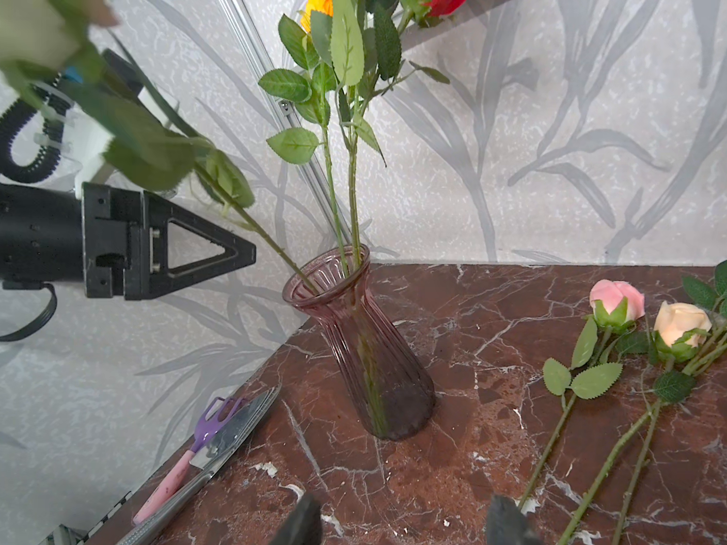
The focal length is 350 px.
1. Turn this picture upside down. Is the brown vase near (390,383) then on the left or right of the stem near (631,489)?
right
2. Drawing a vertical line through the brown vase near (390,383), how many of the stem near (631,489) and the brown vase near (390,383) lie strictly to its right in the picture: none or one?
one
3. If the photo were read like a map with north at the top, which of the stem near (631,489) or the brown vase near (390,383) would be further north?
the brown vase
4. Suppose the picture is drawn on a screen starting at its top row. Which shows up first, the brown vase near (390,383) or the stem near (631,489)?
the brown vase
